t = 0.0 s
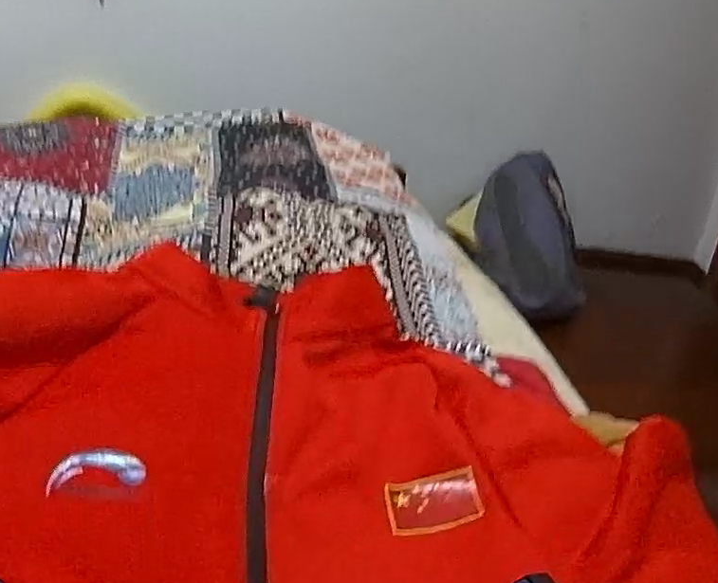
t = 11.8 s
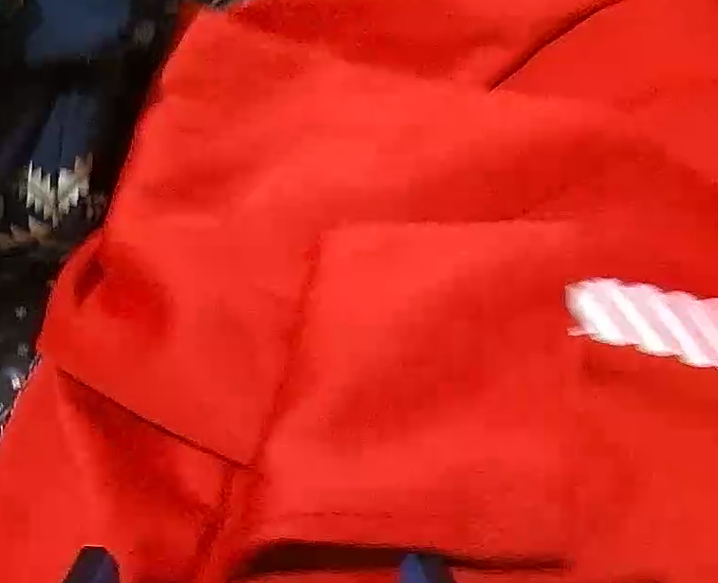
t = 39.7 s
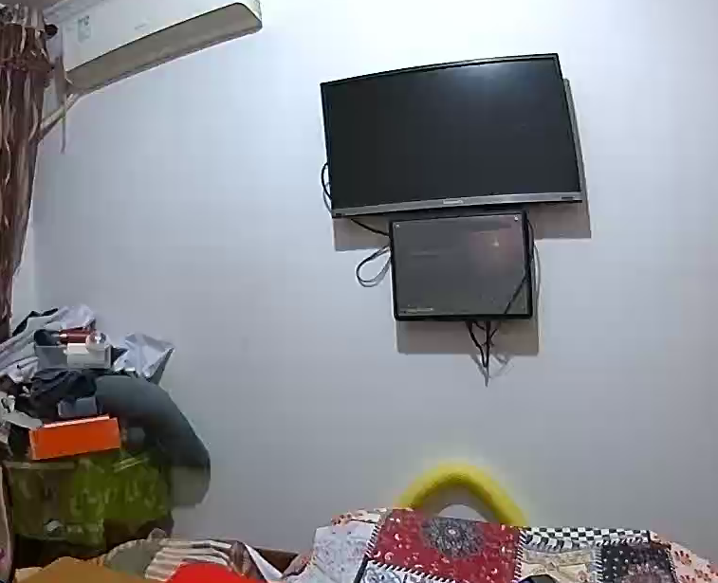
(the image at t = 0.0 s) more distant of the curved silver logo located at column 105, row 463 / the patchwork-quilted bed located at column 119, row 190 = The patchwork-quilted bed.
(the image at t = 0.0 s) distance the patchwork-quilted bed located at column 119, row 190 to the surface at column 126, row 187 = 0.9 cm.
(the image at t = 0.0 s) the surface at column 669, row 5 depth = 148.9 cm.
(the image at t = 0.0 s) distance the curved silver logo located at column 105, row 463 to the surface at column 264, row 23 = 131.7 cm.
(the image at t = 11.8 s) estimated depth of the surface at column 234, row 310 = 17.4 cm.
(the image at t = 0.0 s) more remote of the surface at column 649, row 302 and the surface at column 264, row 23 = The surface at column 649, row 302.
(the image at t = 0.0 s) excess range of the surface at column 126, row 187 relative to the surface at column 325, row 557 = 41.4 cm.
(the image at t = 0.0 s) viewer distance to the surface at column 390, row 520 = 31.8 cm.
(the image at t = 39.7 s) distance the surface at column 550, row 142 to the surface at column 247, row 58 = 102.1 cm.
